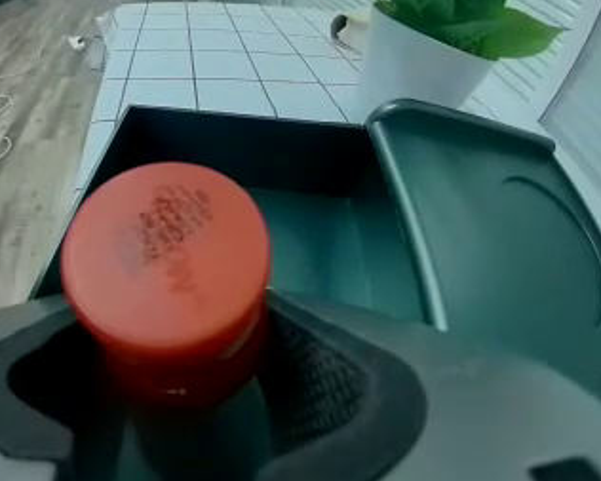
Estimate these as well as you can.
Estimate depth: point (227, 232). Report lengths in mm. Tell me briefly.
Relative to the camera, point (227, 232) sits at a depth of 67 mm.

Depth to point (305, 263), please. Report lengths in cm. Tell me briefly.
The estimated depth of point (305, 263) from the camera is 16.4 cm.

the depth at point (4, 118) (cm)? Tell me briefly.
The distance between the lens and point (4, 118) is 89.4 cm.

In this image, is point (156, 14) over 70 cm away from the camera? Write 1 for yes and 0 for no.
0

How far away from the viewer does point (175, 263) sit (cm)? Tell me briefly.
From where the picture was taken, point (175, 263) is about 6.1 cm away.

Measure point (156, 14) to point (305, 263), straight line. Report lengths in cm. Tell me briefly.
Straight-line distance, point (156, 14) to point (305, 263): 41.8 cm.

